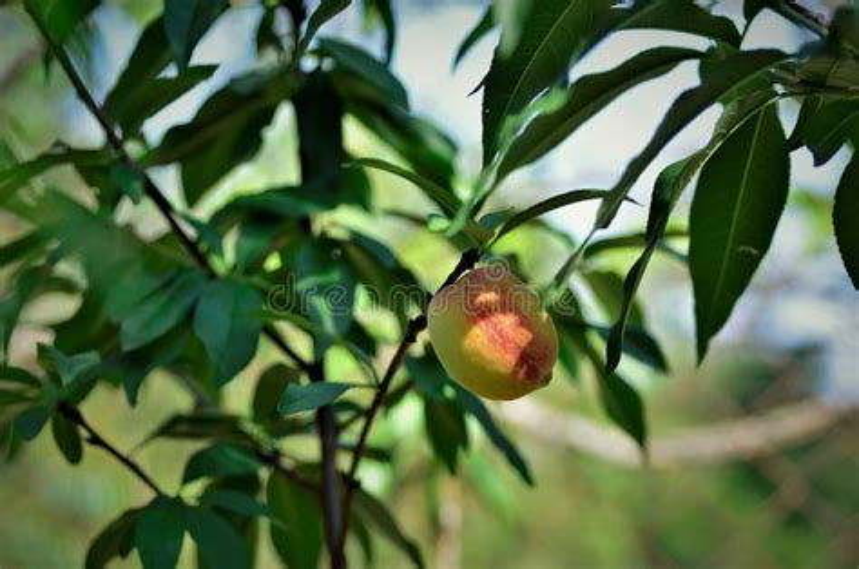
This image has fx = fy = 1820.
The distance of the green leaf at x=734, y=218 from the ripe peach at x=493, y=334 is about 0.155 m.
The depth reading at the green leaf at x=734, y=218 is 0.789 m.
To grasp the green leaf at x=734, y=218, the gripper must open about 0.037 m.
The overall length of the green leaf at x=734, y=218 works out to 0.112 m.
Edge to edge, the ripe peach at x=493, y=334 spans 0.052 m.
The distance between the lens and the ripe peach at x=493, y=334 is 0.688 m.
